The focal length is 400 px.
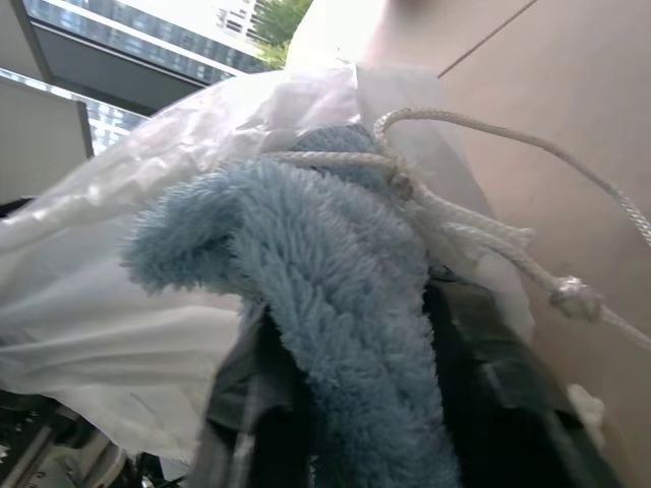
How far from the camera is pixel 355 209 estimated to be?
67 mm

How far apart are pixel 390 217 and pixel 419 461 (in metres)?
0.038

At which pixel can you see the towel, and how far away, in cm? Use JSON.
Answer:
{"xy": [336, 306], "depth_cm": 5.9}

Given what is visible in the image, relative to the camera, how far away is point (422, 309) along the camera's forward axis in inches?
2.60

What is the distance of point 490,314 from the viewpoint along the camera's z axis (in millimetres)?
61

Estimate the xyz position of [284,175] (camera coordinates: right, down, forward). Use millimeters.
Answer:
(-6, -12, 67)

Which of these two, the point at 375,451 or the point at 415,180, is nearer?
the point at 375,451

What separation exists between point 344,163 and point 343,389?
43 mm

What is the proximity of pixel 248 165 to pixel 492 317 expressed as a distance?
47 millimetres

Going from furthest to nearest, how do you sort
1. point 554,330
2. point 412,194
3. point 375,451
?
point 554,330, point 412,194, point 375,451

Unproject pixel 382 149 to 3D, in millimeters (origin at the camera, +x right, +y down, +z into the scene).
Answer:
(13, -19, 81)

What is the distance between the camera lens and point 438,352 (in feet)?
0.198

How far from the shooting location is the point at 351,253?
0.204 ft

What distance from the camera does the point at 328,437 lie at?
0.058 m

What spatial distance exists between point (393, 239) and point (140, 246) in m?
0.044

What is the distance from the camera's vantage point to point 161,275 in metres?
0.071

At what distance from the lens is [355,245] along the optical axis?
0.063m

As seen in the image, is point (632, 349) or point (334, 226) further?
point (632, 349)

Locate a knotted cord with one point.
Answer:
(488,234)
